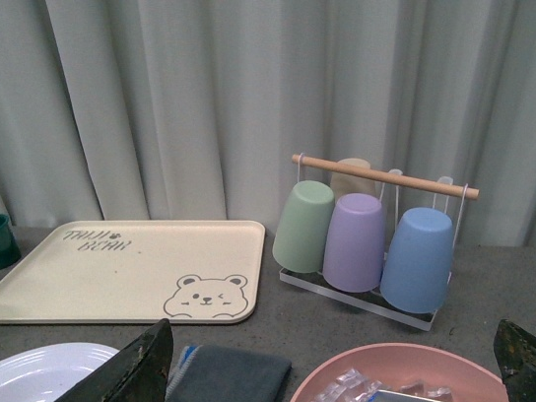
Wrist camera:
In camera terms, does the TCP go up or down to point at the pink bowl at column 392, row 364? In the wrist camera frame, the gripper points at the pink bowl by going down.
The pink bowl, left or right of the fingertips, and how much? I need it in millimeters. The arm's lateral step to align the jaws with the pink bowl is 81 millimeters to the right.
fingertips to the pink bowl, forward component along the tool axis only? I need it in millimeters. To be level with the pink bowl, the gripper must still advance 173 millimeters.
